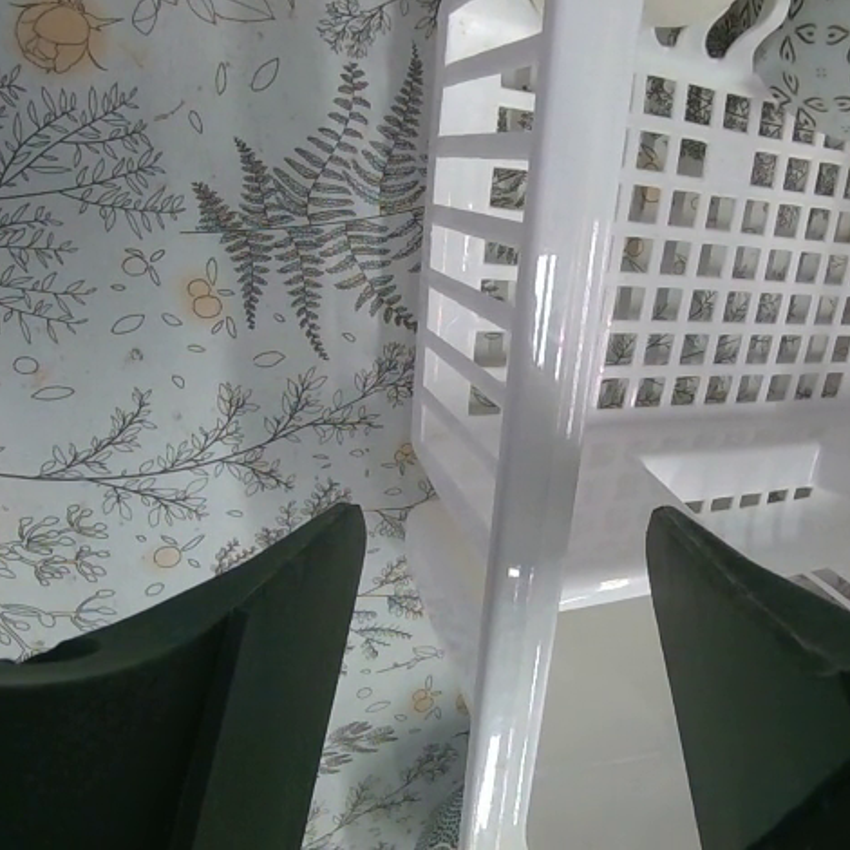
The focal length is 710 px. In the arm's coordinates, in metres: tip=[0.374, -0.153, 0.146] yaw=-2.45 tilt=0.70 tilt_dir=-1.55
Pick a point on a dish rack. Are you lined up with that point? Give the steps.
Dish rack: pixel (814, 342)
Where the gripper would land if lowered straight down: (501, 515)
Offset right in the image ~ 0.235 m
Offset up in the image ~ -0.012 m, ignoring height (the point only appears above the landing spot because of the viewpoint)
Image right, in the arm's axes = (cos(yaw), sin(yaw)) = (cos(-2.45), sin(-2.45)) = (-0.770, -0.638)
Image up, in the arm's axes = (-sin(yaw), cos(yaw)) = (0.638, -0.770)
Move = offset right * image right + offset up * image up = 0.235 * (-0.770, -0.638) + (-0.012) * (0.638, -0.770) = (-0.189, -0.141) m
New position = tip + move = (0.374, -0.153) + (-0.189, -0.141) = (0.185, -0.294) m
Length of the move = sqrt((-0.189)**2 + (-0.141)**2) = 0.236 m
Lined up (within 0.02 m)? 0.236 >= 0.02, so no
